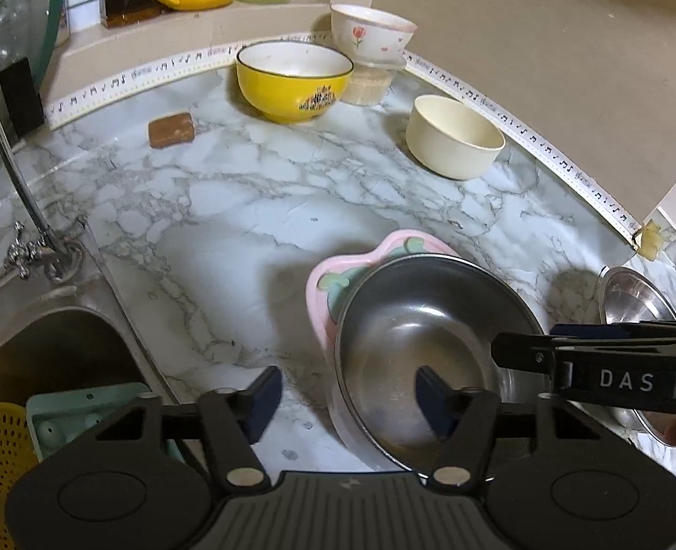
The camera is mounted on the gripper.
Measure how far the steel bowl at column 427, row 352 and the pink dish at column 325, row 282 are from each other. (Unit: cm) 7.0 cm
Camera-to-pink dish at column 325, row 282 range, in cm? 17.4 cm
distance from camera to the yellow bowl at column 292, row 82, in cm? 30.0 cm
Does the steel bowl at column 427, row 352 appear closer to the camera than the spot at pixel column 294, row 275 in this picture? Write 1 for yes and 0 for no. 1
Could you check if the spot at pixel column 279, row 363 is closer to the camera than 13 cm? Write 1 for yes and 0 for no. 0
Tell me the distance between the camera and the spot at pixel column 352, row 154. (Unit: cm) 35.9 cm
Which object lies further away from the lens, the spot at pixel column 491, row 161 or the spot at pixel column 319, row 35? the spot at pixel column 319, row 35
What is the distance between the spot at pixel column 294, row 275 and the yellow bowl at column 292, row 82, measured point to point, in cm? 19.0 cm
